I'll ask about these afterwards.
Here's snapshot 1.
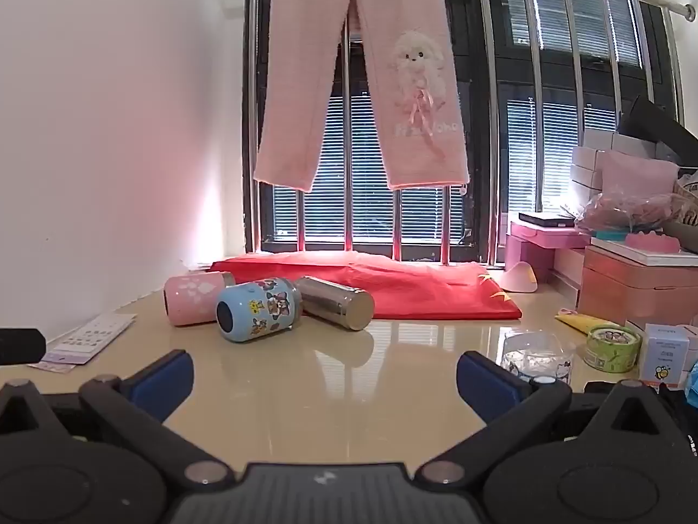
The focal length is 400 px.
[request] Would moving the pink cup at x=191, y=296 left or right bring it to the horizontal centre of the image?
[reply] Right.
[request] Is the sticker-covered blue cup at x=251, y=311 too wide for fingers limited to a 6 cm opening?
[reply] Yes.
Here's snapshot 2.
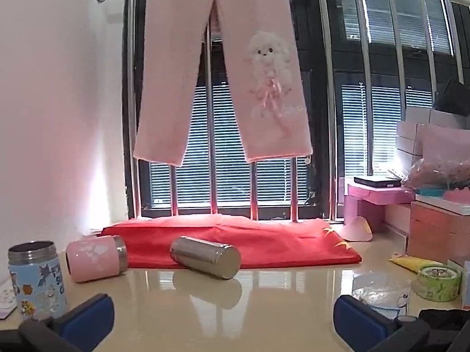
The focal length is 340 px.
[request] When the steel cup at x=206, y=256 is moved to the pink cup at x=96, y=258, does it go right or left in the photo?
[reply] Left.
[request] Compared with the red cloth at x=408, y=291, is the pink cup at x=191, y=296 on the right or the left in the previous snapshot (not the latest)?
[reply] Left.
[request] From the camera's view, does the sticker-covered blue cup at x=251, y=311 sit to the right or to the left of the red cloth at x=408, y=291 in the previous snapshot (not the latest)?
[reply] Left.
